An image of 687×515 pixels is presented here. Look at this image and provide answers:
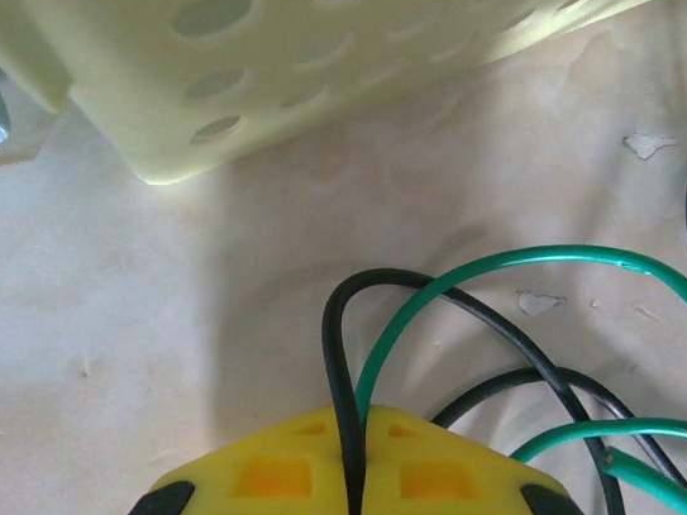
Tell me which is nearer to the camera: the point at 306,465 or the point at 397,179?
the point at 306,465

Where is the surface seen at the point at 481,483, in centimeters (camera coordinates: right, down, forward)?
(1.8, 2.9, 6.5)

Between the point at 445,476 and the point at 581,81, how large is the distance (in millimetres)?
98

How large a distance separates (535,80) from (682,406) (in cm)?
8.3

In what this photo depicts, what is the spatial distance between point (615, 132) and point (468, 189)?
0.143ft

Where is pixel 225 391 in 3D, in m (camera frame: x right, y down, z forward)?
(-0.021, 0.024, 0.091)

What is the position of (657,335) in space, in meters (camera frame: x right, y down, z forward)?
(0.072, 0.018, 0.113)

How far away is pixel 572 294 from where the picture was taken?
11.0cm

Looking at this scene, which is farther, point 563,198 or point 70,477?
point 563,198

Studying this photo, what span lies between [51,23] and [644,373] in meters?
0.12

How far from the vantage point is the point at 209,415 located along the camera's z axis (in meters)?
0.09

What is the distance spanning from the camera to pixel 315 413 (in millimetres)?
86

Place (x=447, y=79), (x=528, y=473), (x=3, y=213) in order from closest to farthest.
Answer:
1. (x=528, y=473)
2. (x=3, y=213)
3. (x=447, y=79)

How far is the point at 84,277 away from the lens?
8.9 cm

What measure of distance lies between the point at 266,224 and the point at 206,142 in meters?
0.02

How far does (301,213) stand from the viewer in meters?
0.10

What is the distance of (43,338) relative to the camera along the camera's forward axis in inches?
3.40

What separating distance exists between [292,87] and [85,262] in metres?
0.05

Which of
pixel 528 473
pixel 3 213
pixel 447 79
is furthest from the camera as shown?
pixel 447 79

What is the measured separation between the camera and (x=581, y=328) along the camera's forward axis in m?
0.11

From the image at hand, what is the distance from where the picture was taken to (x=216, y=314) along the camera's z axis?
0.305 feet

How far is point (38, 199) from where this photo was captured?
89 millimetres

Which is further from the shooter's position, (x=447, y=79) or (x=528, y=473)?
(x=447, y=79)
